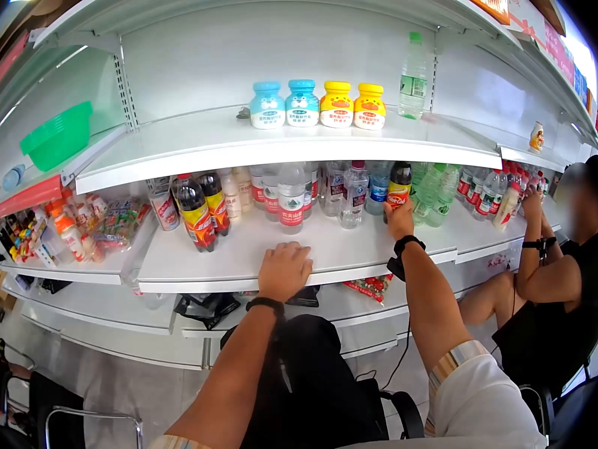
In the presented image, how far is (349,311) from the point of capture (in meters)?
0.745

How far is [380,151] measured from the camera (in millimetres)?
345

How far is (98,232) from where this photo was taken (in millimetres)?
481

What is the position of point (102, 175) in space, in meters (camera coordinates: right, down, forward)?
(-0.398, -0.099, 0.333)

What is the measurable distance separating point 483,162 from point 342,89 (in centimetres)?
34.2

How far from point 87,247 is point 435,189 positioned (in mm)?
995

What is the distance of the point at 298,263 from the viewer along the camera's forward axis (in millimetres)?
507

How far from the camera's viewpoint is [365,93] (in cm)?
33.2

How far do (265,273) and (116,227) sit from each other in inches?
17.92

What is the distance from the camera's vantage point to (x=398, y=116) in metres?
0.492

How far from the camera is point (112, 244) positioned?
19.41 inches

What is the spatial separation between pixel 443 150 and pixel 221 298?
0.806m

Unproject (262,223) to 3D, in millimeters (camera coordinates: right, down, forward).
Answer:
(-102, -2, 637)

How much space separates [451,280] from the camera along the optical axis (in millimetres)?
867

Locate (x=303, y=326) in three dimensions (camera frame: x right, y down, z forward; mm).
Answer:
(13, 246, 521)

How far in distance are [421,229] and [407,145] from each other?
386 millimetres

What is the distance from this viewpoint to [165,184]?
22.46 inches
